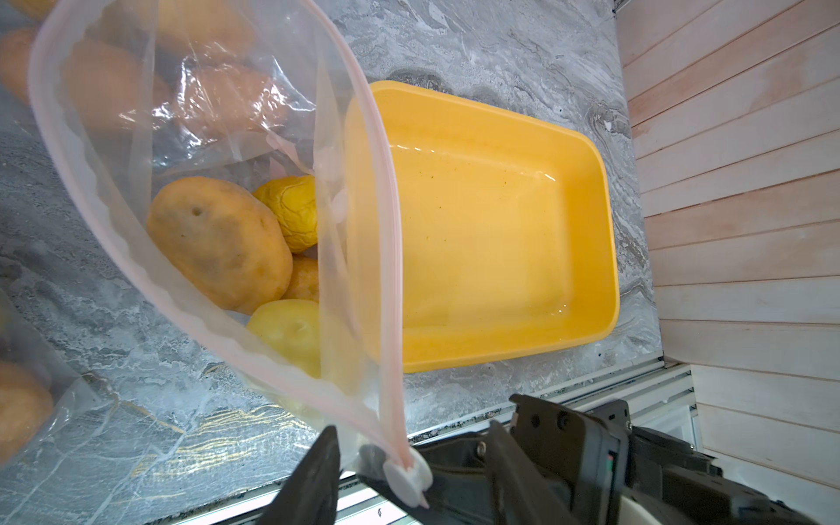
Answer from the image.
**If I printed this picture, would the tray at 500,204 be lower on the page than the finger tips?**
No.

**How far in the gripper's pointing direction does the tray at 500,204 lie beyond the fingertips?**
0.328 m.

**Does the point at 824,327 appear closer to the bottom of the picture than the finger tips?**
No.

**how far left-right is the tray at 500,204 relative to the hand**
0.119 m to the right.

